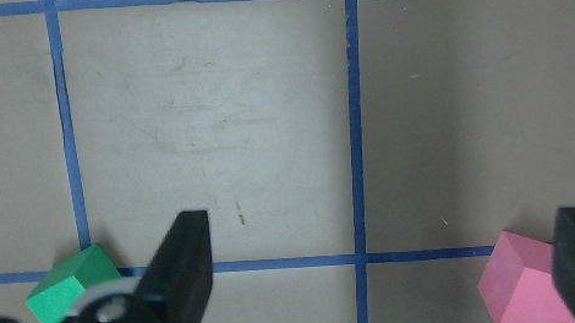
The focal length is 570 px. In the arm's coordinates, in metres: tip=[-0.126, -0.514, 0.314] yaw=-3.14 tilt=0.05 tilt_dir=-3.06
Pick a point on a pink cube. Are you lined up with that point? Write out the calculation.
Pink cube: pixel (524, 302)
Spot straight below the gripper: (344, 50)
Error right in the image ~ 0.139 m
Error up in the image ~ -0.198 m
Image right, in the arm's axes = (cos(yaw), sin(yaw)) = (cos(-3.14), sin(-3.14)) = (-1.000, -0.002)
Image up, in the arm's axes = (-sin(yaw), cos(yaw)) = (0.002, -1.000)
Move = error right * image right + error up * image up = 0.139 * (-1.000, -0.002) + (-0.198) * (0.002, -1.000) = (-0.139, 0.198) m
New position = tip + move = (-0.126, -0.514) + (-0.139, 0.198) = (-0.265, -0.316) m
Distance to move = sqrt((-0.139)**2 + 0.198**2) = 0.242 m
Lined up (within 0.02 m)? 0.242 >= 0.02, so no
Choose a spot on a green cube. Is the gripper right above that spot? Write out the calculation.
Green cube: pixel (89, 268)
Spot straight below the gripper: (344, 50)
Error right in the image ~ -0.215 m
Error up in the image ~ -0.176 m
Image right, in the arm's axes = (cos(yaw), sin(yaw)) = (cos(-3.14), sin(-3.14)) = (-1.000, -0.002)
Image up, in the arm's axes = (-sin(yaw), cos(yaw)) = (0.002, -1.000)
Move = error right * image right + error up * image up = -0.215 * (-1.000, -0.002) + (-0.176) * (0.002, -1.000) = (0.215, 0.176) m
New position = tip + move = (-0.126, -0.514) + (0.215, 0.176) = (0.089, -0.338) m
Distance to move = sqrt(0.215**2 + 0.176**2) = 0.278 m
Lined up (within 0.02 m)? 0.278 >= 0.02, so no
